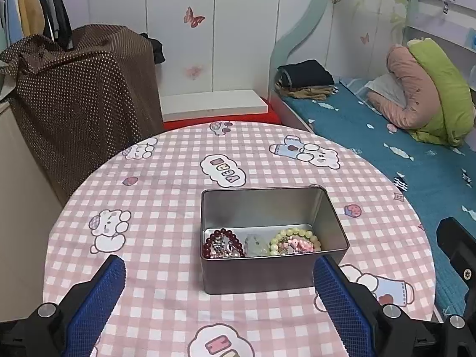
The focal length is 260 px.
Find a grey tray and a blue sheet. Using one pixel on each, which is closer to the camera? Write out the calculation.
Grey tray: at (263, 211), depth ≈ 31.7 cm
Blue sheet: at (342, 122), depth ≈ 122.3 cm
Comparison: 31.7 < 122.3
Answer: grey tray
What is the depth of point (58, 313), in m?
0.07
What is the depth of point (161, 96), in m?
1.59
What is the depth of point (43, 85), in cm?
71.6
